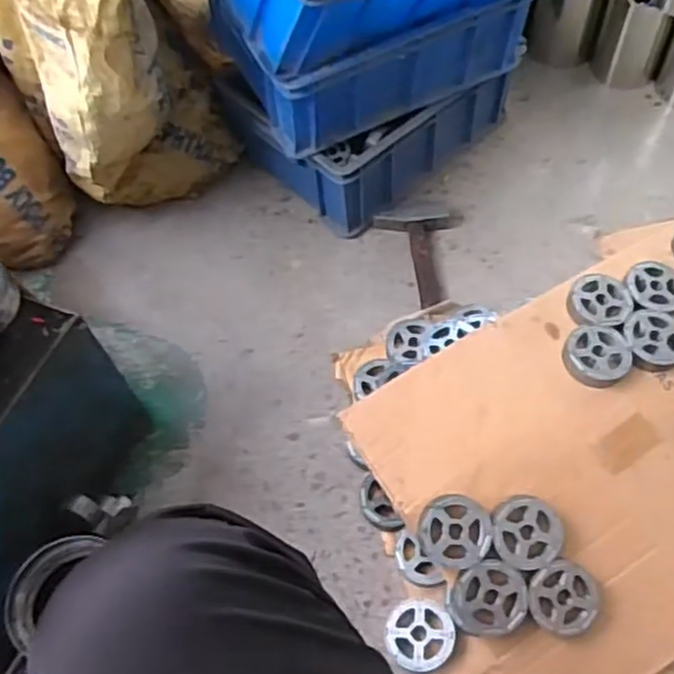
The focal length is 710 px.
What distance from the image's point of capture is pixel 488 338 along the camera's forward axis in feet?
2.846

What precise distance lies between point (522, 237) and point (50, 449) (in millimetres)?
754

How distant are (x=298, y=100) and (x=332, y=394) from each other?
1.271ft

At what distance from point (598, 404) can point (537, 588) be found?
22.2cm

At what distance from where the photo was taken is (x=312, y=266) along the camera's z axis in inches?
43.47

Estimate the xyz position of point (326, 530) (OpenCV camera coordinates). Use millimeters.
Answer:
(-10, 240, 871)

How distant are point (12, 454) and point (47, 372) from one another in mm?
87

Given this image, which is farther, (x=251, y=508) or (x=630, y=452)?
(x=251, y=508)

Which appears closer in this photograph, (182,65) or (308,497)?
(308,497)

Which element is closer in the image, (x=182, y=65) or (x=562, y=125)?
(x=182, y=65)

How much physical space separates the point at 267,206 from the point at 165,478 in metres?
0.477

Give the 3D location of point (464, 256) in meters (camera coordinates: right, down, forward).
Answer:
(0.202, -0.124, 1.098)

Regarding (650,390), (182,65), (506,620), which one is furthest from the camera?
(182,65)

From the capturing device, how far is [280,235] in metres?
1.138

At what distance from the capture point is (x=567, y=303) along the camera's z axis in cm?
89.2

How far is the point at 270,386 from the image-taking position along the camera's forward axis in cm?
100.5

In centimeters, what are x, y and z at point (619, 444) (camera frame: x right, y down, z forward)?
(32.6, 12.4, 79.3)

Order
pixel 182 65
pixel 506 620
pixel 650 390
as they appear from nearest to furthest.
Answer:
pixel 506 620
pixel 650 390
pixel 182 65

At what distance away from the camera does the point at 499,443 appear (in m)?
0.798

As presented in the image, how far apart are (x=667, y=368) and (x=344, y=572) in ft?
1.536

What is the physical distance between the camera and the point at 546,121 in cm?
127.0

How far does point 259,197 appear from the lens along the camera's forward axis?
1.180 metres

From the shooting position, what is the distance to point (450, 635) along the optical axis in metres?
0.785
